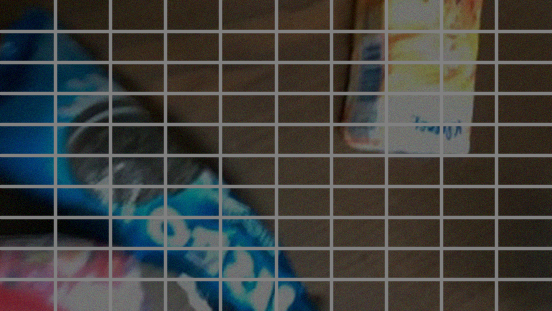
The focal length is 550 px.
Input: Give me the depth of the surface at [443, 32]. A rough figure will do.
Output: ~238 millimeters.
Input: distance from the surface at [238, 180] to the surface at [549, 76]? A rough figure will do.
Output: ~184 millimeters.
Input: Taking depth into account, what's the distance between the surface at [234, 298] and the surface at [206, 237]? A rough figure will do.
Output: ~26 millimeters.
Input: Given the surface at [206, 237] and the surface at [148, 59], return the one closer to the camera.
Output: The surface at [206, 237].
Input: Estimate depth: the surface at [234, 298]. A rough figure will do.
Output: ~195 millimeters.
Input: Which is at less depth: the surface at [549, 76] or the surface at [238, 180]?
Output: The surface at [238, 180].
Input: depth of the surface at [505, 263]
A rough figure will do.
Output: ~300 millimeters.
